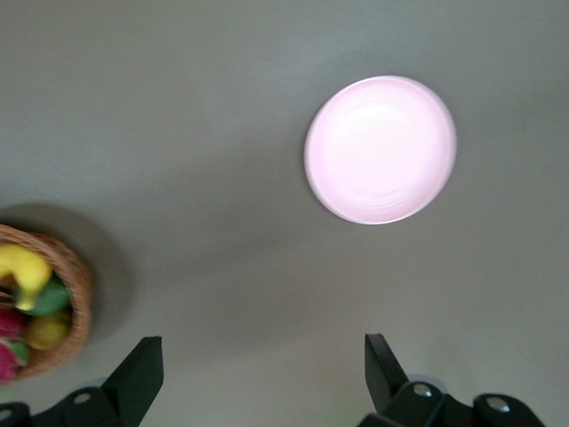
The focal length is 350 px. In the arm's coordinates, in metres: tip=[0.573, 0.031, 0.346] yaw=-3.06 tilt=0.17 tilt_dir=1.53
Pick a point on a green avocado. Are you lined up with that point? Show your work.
Green avocado: at (54, 298)
Spot straight below the gripper: (281, 188)
Error right in the image ~ -0.308 m
Error up in the image ~ -0.133 m
Image right, in the arm's axes = (cos(yaw), sin(yaw)) = (cos(-3.06), sin(-3.06)) = (-0.997, -0.082)
Image up, in the arm's axes = (-sin(yaw), cos(yaw)) = (0.082, -0.997)
Move = error right * image right + error up * image up = -0.308 * (-0.997, -0.082) + (-0.133) * (0.082, -0.997) = (0.296, 0.158) m
Goal = tip + move = (0.573, 0.031) + (0.296, 0.158) = (0.869, 0.189) m
Length of the move = sqrt(0.296**2 + 0.158**2) = 0.336 m
Lined up (within 0.02 m)? 0.336 >= 0.02, so no
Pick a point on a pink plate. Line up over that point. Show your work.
Pink plate: at (380, 150)
Spot straight below the gripper: (281, 188)
Error right in the image ~ 0.137 m
Error up in the image ~ 0.055 m
Image right, in the arm's axes = (cos(yaw), sin(yaw)) = (cos(-3.06), sin(-3.06)) = (-0.997, -0.082)
Image up, in the arm's axes = (-sin(yaw), cos(yaw)) = (0.082, -0.997)
Move = error right * image right + error up * image up = 0.137 * (-0.997, -0.082) + 0.055 * (0.082, -0.997) = (-0.132, -0.066) m
Goal = tip + move = (0.573, 0.031) + (-0.132, -0.066) = (0.441, -0.035) m
Length of the move = sqrt((-0.132)**2 + (-0.066)**2) = 0.148 m
Lined up before the move (within 0.02 m)? 0.148 >= 0.02, so no
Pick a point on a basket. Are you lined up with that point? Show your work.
Basket: at (62, 258)
Spot straight below the gripper: (281, 188)
Error right in the image ~ -0.297 m
Error up in the image ~ -0.081 m
Image right, in the arm's axes = (cos(yaw), sin(yaw)) = (cos(-3.06), sin(-3.06)) = (-0.997, -0.082)
Image up, in the arm's axes = (-sin(yaw), cos(yaw)) = (0.082, -0.997)
Move = error right * image right + error up * image up = -0.297 * (-0.997, -0.082) + (-0.081) * (0.082, -0.997) = (0.289, 0.105) m
Goal = tip + move = (0.573, 0.031) + (0.289, 0.105) = (0.862, 0.136) m
Length of the move = sqrt(0.289**2 + 0.105**2) = 0.307 m
Lined up (within 0.02 m)? 0.307 >= 0.02, so no
